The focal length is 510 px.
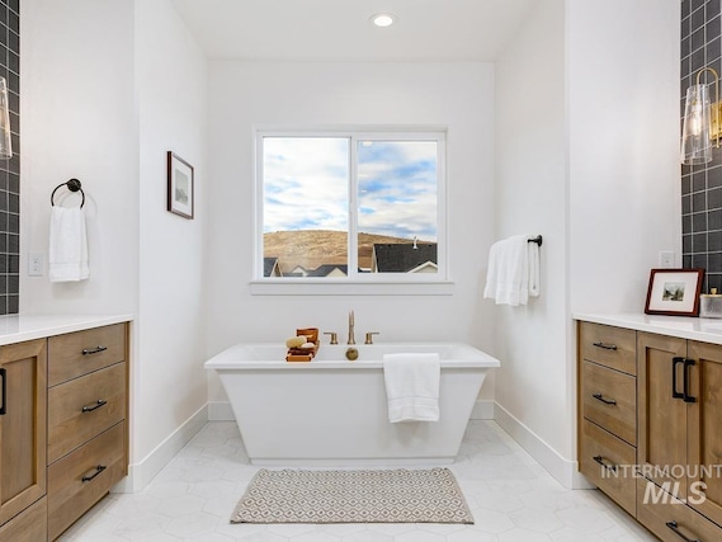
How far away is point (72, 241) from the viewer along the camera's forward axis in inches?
91.2

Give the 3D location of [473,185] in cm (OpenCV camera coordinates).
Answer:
(83, -62, 377)

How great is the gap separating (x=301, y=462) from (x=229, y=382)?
590mm

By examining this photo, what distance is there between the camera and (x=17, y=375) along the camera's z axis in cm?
161

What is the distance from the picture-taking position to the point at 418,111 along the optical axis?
147 inches

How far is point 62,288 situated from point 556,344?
96.8 inches

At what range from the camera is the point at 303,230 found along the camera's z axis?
151 inches

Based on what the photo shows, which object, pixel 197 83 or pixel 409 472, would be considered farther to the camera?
pixel 197 83

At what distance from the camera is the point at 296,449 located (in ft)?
9.03

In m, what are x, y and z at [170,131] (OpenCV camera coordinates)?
(-1.08, -0.79, 2.88)

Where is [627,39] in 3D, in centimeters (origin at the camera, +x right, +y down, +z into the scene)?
(132, -114, 255)

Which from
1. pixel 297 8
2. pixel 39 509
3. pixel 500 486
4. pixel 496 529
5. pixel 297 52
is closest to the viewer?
pixel 39 509

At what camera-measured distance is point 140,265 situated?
7.97 feet

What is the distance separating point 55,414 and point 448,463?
1930mm

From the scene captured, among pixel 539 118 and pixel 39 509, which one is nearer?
pixel 39 509

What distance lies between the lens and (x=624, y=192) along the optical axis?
2.54 metres

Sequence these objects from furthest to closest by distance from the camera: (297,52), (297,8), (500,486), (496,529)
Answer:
(297,52) > (297,8) > (500,486) > (496,529)

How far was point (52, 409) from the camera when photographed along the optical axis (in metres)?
1.81

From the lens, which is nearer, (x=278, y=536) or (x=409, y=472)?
(x=278, y=536)

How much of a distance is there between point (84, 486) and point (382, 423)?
55.9 inches

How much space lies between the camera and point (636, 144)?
2.55 metres

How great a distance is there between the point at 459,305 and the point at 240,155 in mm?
1936

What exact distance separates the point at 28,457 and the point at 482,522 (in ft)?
5.70
